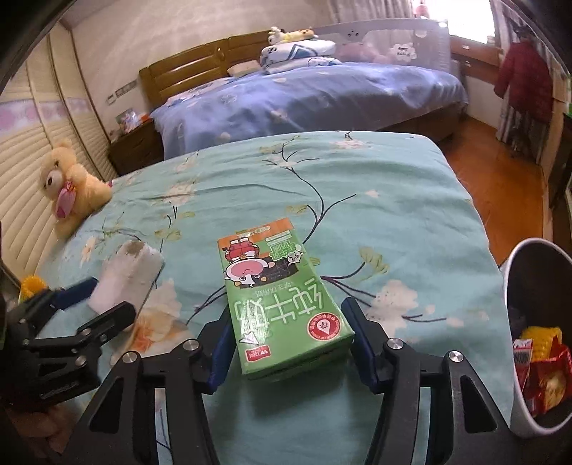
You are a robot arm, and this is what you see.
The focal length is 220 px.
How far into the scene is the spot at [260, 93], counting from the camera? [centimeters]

44.2

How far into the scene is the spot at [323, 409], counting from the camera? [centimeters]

8.8

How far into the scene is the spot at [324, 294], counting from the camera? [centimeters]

10.3

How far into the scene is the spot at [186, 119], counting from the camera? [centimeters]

41.9

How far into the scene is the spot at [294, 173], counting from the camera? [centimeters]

22.8

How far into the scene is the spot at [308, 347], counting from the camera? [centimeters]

8.3

